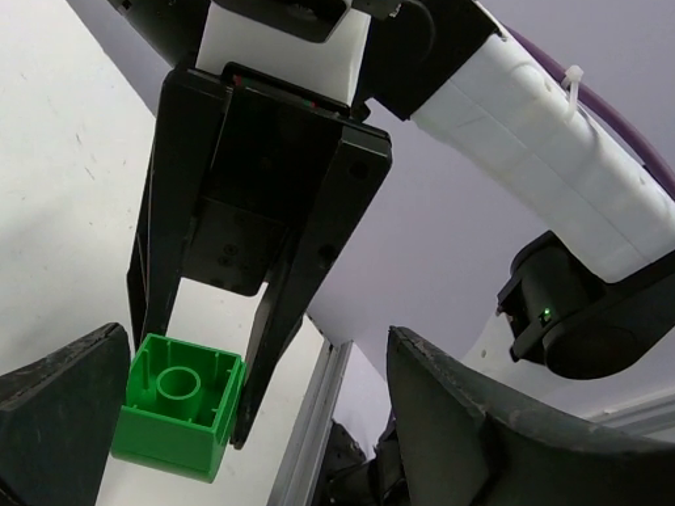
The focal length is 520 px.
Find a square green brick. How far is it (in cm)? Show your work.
Location: (182, 388)
Edges: (164, 469), (194, 345)
Size in the image = √((194 - 164)² + (469 - 345)²) = 128 px
Physical size ≈ 3.8 cm
Depth = focal length × physical size / size in the image = 520 × 3.8 / 128 = 15.4 cm
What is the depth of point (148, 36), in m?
0.241
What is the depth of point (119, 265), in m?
0.507
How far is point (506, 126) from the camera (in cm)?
25.7
